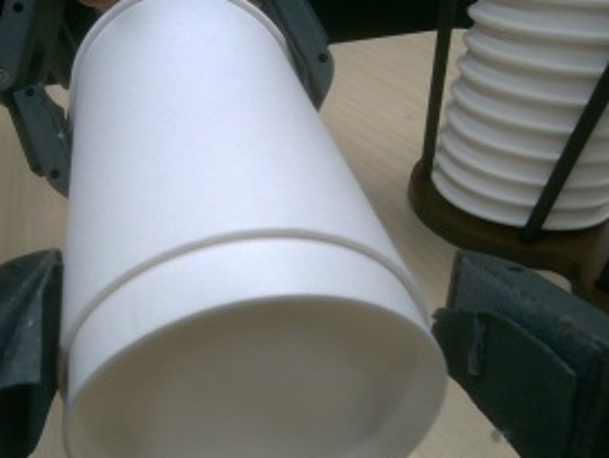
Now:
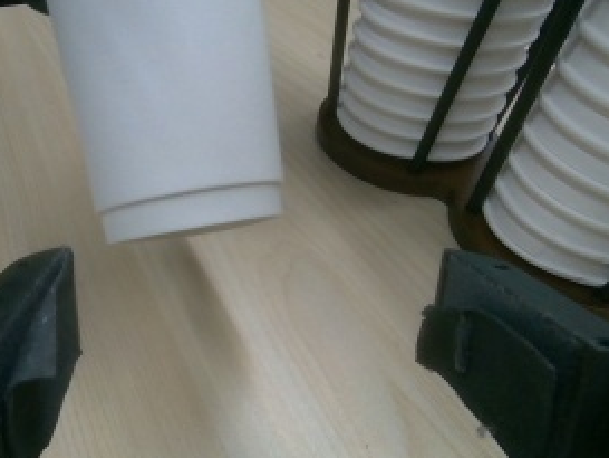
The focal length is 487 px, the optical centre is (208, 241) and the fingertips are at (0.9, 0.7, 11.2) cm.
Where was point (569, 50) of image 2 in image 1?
out of view
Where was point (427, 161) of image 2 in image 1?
[542, 230]
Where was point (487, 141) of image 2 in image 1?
out of view
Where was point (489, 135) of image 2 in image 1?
out of view
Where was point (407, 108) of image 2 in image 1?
[516, 171]
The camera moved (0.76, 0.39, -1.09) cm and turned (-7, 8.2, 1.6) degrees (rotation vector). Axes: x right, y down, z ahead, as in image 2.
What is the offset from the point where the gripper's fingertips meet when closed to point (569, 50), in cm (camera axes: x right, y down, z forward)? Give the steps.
Match in image 1: out of view, so can't triangulate
Estimated depth: about 18.3 cm
Right of the camera: about 13.7 cm
Down from the camera: about -7.3 cm
Offset = (right, down, depth) - fingertips = (13.7, -7.3, 18.3) - (0.9, 0.7, 11.2) = (12.8, -8.0, 7.1) cm
Is that point where the fingertips would close? no
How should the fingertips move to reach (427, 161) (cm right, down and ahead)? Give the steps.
Match in image 1: (542, 230)
Lens distortion: small, but the point shifts too little to triangulate reliably
Estimated depth: about 26.3 cm
Right of the camera = (x - centre x) * depth / focal length = (427 - 208) * 26.3 / 487 = 11.8 cm
Down from the camera = (y - centre y) * depth / focal length = (161 - 241) * 26.3 / 487 = -4.3 cm
Offset = (right, down, depth) - fingertips = (11.8, -4.3, 26.3) - (0.9, 0.7, 11.2) = (10.9, -5.0, 15.1) cm
Is that point where the fingertips would close? no
